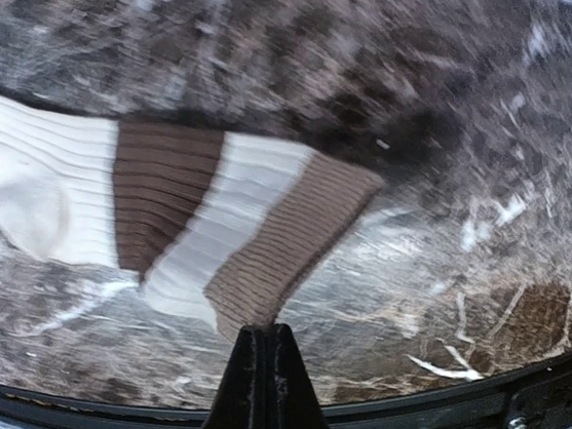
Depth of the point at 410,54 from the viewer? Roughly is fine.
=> 15 cm
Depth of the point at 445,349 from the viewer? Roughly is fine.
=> 18 cm
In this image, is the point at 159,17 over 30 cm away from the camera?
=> no
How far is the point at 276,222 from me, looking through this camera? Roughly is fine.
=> 17 cm
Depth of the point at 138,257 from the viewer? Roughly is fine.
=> 18 cm
